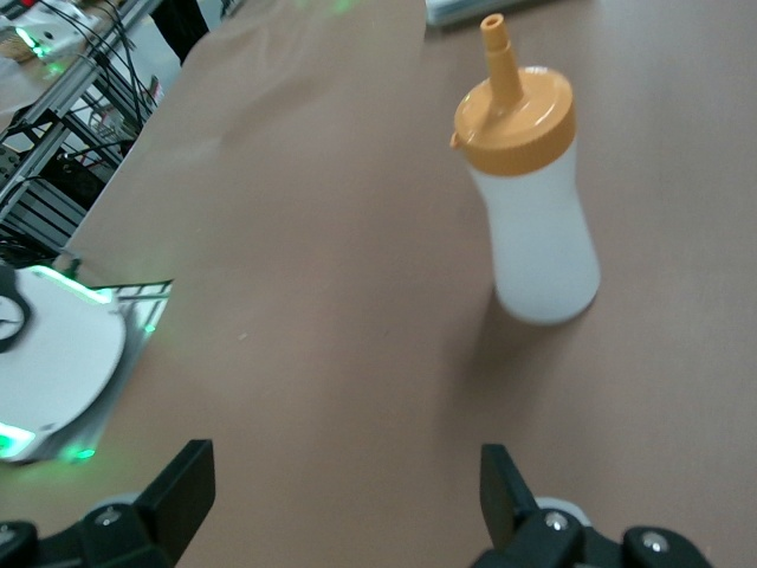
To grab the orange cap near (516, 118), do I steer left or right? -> right
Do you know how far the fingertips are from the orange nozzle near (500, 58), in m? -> approx. 0.167 meters
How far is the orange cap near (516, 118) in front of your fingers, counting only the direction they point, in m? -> approx. 0.049 meters
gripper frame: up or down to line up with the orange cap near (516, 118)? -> up
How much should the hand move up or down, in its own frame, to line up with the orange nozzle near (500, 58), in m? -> up: 0.150 meters
